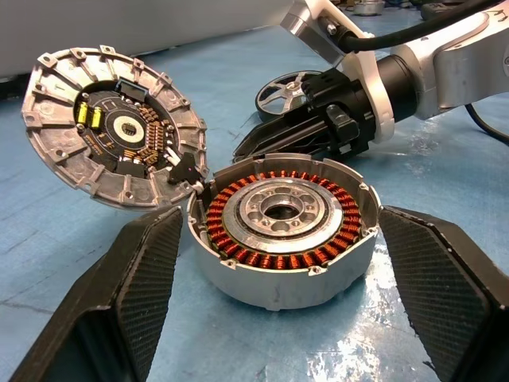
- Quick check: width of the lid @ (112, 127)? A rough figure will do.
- about 8 cm
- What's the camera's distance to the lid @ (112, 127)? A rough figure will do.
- about 15 cm
